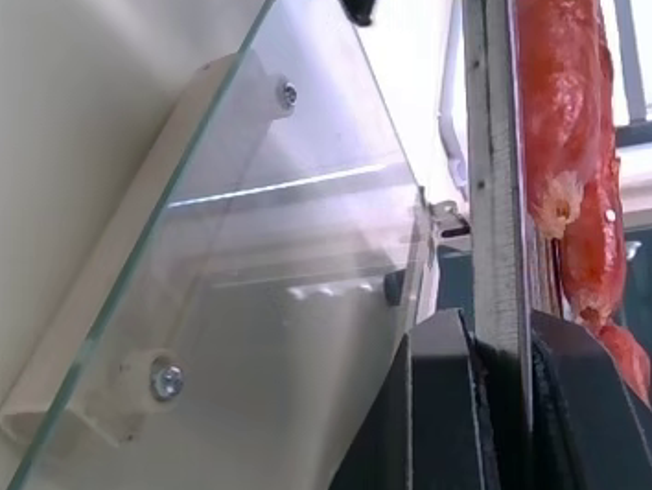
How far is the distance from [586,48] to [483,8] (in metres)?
0.04

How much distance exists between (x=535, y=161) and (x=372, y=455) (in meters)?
0.07

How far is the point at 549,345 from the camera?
73mm

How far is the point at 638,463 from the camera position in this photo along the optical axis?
0.06 meters

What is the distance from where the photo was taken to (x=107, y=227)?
200 mm

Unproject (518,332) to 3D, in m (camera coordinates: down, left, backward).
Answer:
(0.009, -0.020, -0.073)

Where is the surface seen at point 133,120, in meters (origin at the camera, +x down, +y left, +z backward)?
(-0.036, 0.056, -0.221)

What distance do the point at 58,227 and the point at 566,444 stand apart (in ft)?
0.50

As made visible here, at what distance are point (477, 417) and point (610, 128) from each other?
0.287 feet

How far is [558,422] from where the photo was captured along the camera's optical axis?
0.06 metres

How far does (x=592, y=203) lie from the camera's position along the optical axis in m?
0.12

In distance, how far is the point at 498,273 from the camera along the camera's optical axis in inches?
3.03

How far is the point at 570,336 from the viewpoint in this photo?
7.5 cm

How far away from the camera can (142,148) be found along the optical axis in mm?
222

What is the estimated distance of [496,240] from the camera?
3.08 inches

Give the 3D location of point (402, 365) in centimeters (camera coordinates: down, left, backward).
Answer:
(1.2, -0.8, -7.2)
